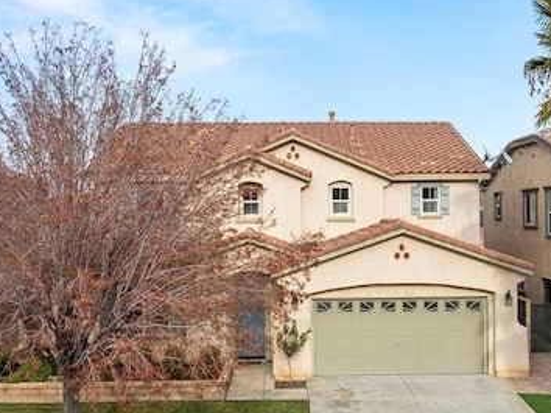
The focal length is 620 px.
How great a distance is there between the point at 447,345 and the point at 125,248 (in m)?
10.5

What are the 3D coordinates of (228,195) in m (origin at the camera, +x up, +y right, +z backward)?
(0.22, -0.95, -12.70)

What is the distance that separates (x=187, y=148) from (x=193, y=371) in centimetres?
509

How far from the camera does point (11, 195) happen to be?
35.9 ft

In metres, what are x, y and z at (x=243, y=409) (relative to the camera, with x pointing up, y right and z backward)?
(-4.89, -0.76, -14.95)

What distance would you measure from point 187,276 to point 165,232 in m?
0.88

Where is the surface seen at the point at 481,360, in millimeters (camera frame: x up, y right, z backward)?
(-4467, 5974, -17517)

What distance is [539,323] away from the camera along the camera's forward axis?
20698 millimetres

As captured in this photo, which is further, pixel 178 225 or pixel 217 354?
pixel 217 354

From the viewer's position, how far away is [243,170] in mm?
13964

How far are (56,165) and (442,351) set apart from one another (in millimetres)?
11945

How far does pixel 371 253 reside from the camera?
17.5 meters

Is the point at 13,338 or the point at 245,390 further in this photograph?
the point at 245,390

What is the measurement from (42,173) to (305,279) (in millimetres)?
8187

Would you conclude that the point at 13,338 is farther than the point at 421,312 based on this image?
No

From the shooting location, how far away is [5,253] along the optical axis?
1069 centimetres

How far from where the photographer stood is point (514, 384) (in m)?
16.5

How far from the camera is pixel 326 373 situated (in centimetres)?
1762

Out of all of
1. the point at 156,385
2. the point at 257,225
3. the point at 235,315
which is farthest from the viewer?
the point at 257,225

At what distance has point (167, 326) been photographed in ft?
36.5

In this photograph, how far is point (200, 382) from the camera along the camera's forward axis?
1559 cm

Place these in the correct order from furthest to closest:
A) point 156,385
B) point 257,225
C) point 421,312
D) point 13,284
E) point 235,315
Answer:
1. point 257,225
2. point 421,312
3. point 156,385
4. point 235,315
5. point 13,284

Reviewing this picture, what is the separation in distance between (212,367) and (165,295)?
4.61 m
